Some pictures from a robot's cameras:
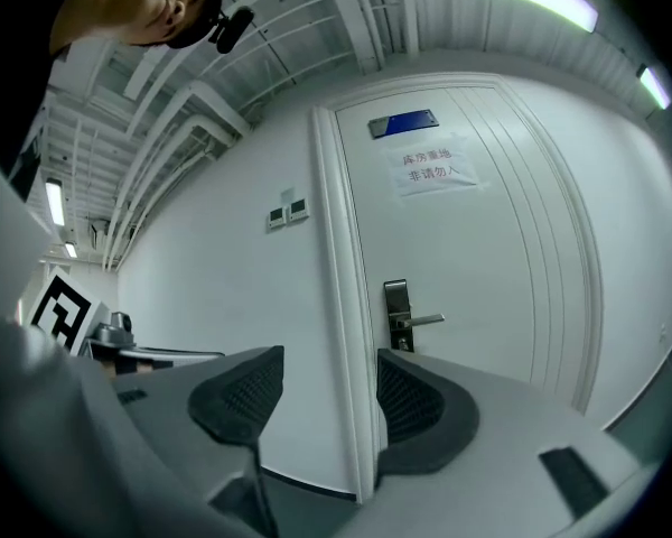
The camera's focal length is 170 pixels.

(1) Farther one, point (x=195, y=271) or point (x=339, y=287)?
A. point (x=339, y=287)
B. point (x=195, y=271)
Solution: B. point (x=195, y=271)
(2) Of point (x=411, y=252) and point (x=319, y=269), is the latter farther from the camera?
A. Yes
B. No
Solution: A. Yes
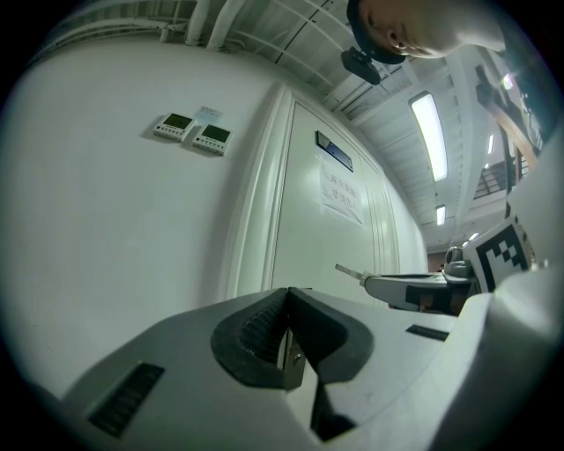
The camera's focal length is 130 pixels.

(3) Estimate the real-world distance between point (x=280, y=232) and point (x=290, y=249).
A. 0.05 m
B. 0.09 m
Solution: A. 0.05 m
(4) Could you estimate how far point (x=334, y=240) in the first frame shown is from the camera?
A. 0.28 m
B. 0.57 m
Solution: B. 0.57 m
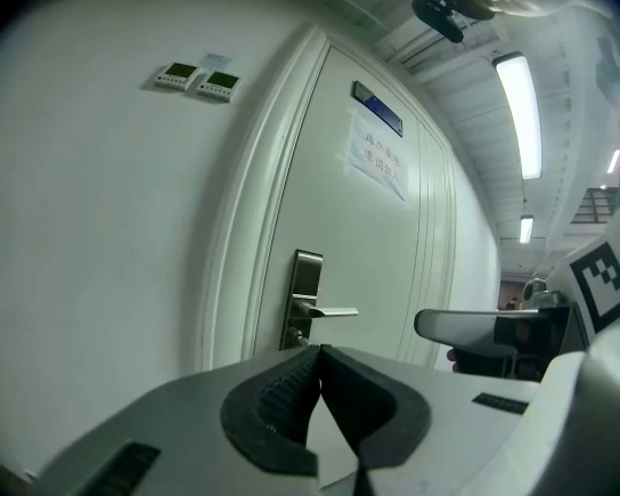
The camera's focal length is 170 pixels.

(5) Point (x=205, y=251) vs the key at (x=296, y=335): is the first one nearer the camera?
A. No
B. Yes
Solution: B. Yes
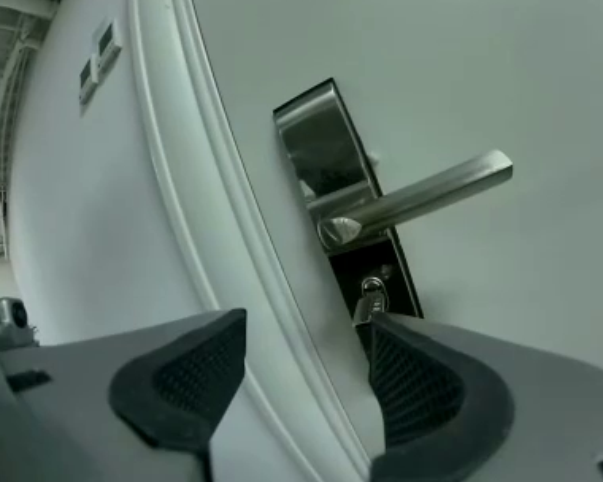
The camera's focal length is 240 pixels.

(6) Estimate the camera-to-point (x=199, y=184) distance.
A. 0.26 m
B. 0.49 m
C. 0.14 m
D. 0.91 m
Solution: A. 0.26 m
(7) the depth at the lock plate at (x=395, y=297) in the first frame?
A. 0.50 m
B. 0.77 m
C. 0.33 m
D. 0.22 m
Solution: A. 0.50 m
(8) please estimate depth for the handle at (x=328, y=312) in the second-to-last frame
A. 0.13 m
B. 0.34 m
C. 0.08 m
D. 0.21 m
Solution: B. 0.34 m
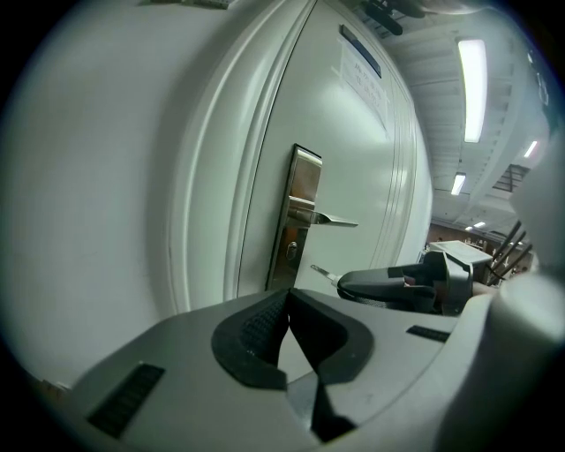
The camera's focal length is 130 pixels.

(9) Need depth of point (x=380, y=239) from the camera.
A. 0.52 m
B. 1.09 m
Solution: A. 0.52 m
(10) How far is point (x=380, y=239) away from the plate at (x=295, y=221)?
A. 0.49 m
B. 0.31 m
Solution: A. 0.49 m
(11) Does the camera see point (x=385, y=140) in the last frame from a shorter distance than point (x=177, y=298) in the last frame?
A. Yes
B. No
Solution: B. No
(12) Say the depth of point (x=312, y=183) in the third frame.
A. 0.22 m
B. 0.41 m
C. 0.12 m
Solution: B. 0.41 m
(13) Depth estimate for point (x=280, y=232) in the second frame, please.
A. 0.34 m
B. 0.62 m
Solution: A. 0.34 m
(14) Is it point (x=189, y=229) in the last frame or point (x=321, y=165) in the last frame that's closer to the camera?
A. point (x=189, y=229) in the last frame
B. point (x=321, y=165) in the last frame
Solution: A. point (x=189, y=229) in the last frame
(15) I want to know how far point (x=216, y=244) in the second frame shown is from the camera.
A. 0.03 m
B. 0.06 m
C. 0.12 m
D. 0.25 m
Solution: D. 0.25 m
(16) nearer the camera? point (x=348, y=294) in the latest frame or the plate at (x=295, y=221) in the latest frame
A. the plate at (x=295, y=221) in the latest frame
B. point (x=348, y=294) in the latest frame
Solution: B. point (x=348, y=294) in the latest frame
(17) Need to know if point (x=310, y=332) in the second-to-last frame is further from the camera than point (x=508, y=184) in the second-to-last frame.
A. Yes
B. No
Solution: A. Yes
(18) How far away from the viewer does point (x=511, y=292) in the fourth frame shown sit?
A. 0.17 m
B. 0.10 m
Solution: A. 0.17 m
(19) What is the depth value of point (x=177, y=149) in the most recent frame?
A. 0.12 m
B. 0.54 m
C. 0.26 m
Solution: A. 0.12 m
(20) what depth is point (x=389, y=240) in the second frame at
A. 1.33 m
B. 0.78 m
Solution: B. 0.78 m
